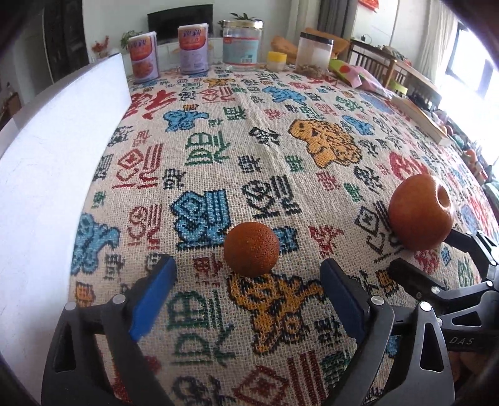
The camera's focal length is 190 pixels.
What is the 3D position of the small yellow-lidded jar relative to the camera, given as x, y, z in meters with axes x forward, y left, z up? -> [0.356, -0.070, 0.343]
